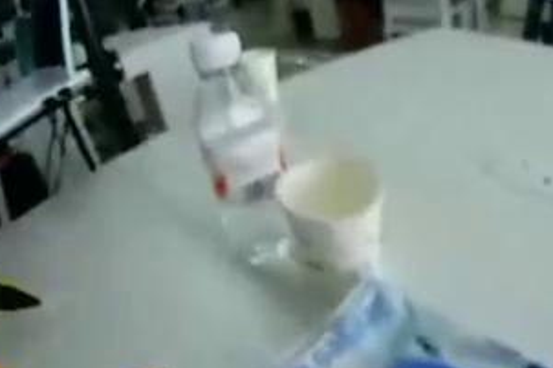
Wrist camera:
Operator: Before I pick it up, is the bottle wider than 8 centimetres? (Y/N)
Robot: N
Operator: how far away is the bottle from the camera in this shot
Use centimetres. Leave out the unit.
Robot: 24.0
